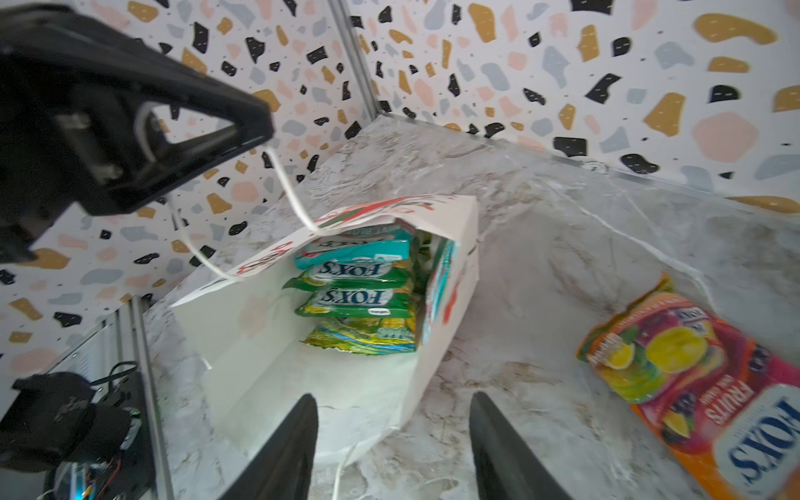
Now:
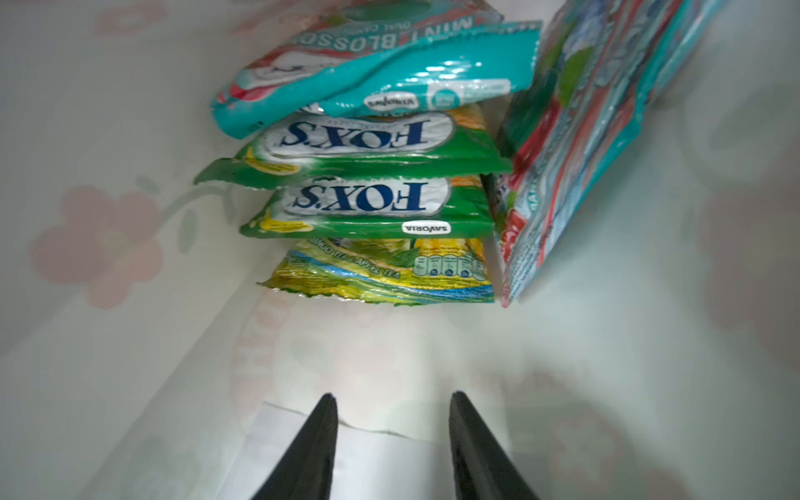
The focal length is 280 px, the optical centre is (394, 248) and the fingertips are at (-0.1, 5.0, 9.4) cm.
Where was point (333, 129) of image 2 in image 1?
[343, 265]
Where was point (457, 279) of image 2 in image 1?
[396, 339]
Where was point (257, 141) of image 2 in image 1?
[309, 270]
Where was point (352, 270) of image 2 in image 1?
[347, 335]
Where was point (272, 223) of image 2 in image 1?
[310, 308]
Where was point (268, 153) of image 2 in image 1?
[313, 276]
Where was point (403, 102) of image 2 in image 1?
[366, 260]
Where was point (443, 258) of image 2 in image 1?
[391, 329]
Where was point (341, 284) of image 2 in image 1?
[341, 343]
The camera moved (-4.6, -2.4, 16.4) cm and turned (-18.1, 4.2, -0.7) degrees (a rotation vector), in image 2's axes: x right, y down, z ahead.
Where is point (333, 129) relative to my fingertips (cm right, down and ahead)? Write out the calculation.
Match in image 1: (343, 265)
Lens distortion: small, but non-square pixels can throw off triangulation
Estimated depth ≈ 15.1 cm
Right of the camera ≈ -3.3 cm
Down from the camera ≈ -6.0 cm
Offset = (right, down, depth) - fingertips = (-3.3, -6.0, 15.1) - (-0.1, 5.0, 9.4) = (-3.2, -11.0, 5.7) cm
Is that point where the fingertips would close? no
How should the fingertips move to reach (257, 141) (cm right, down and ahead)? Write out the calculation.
Match in image 1: (309, 270)
Lens distortion: small, but non-square pixels can throw off triangulation
Estimated depth ≈ 15.1 cm
Right of the camera ≈ -7.4 cm
Down from the camera ≈ -5.4 cm
Offset = (right, down, depth) - fingertips = (-7.4, -5.4, 15.1) - (-0.1, 5.0, 9.4) = (-7.3, -10.4, 5.7) cm
Is that point where the fingertips would close? no
